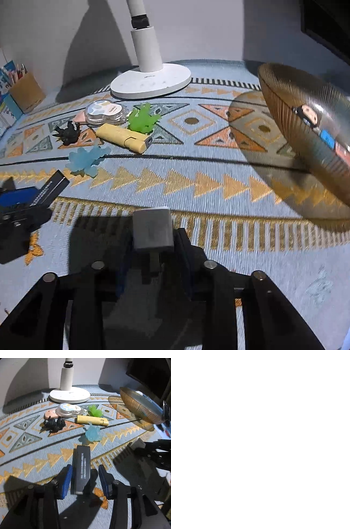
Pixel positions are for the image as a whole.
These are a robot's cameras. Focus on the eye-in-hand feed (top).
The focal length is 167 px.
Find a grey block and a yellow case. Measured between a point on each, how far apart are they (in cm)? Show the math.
Grey block: pixel (152, 228), depth ≈ 10.5 cm
Yellow case: pixel (123, 135), depth ≈ 18.2 cm
Difference in the image plane ≈ 9.4 cm
Depth difference = 18.2 - 10.5 = 7.7 cm
Total distance = √(difference in the image plane² + depth difference²) = √(9.4² + 7.7²) = 12.2 cm
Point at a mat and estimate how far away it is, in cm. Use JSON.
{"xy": [203, 161], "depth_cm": 15.9}
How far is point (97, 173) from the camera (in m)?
0.18
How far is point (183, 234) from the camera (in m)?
0.10
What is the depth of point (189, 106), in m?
0.21
